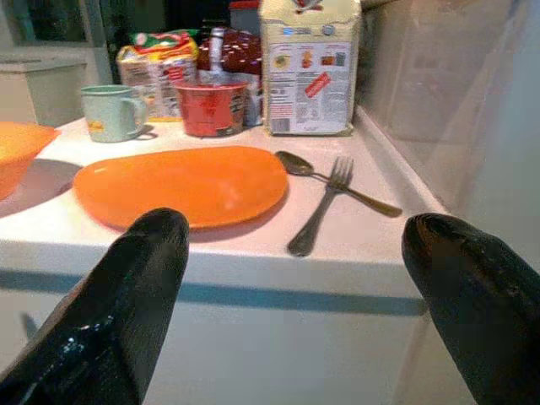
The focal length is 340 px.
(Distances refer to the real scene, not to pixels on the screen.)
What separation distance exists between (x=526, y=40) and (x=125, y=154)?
478mm

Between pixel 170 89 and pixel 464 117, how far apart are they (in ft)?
1.809

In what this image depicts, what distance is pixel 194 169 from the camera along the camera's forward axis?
1.416 ft

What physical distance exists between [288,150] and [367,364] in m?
0.310

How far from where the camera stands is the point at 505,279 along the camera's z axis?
2.56 inches

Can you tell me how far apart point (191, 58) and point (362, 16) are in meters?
0.321

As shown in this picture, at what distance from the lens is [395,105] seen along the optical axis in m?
0.425

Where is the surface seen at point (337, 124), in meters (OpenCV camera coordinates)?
(0.113, -0.127, 0.579)

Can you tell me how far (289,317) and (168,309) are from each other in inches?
10.20

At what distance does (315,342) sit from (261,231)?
12.7 centimetres

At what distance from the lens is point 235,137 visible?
0.591 m

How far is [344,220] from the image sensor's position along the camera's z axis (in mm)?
326

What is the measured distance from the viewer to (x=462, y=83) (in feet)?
0.813

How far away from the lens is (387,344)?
0.328m

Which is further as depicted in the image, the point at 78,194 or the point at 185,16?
the point at 185,16

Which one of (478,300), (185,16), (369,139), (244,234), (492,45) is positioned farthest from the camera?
(185,16)

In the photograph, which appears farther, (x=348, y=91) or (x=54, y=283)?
(x=348, y=91)

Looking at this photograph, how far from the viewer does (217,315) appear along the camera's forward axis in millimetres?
333

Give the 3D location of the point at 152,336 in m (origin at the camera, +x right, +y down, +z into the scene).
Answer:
(-0.025, 0.029, 0.073)

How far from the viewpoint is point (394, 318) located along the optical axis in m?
0.311

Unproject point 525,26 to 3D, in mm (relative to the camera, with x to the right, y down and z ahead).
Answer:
(140, -95, 189)

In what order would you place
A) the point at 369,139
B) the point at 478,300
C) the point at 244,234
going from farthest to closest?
the point at 369,139, the point at 244,234, the point at 478,300

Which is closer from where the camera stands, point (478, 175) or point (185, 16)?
point (478, 175)
